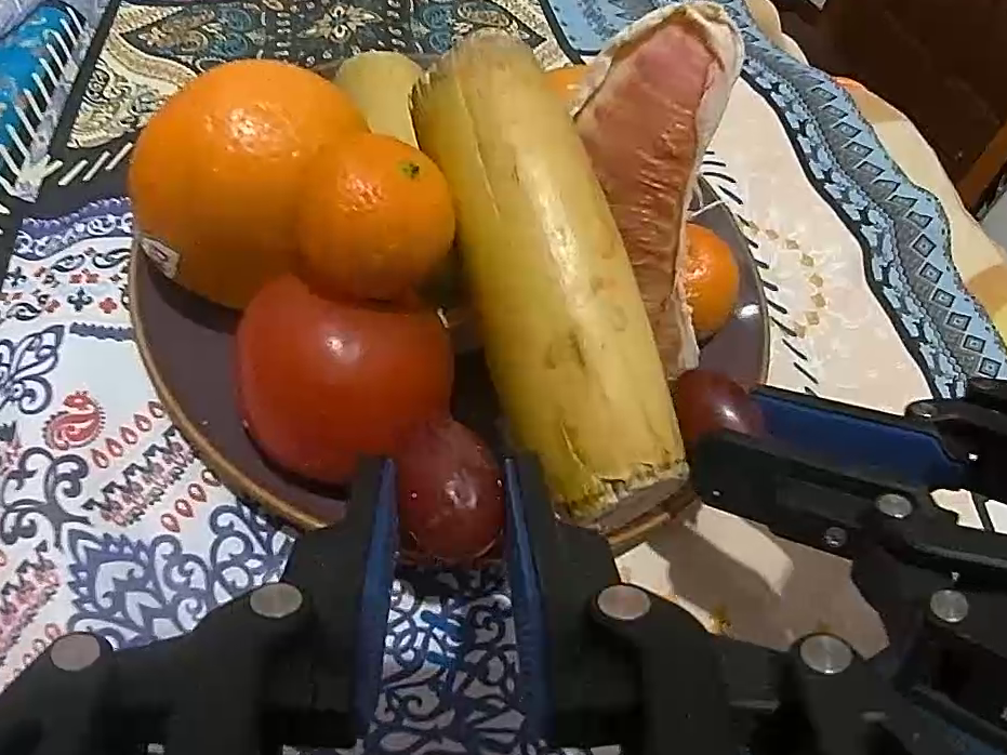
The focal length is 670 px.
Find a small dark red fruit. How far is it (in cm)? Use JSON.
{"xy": [452, 500], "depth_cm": 12.2}
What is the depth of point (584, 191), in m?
0.14
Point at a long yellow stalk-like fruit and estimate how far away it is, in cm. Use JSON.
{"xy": [548, 280], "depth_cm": 12.7}
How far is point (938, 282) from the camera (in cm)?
26.4
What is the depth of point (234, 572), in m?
0.14
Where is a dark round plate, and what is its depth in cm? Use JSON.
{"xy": [176, 354], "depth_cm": 15.7}
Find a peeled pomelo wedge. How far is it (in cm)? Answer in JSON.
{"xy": [662, 148], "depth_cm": 14.8}
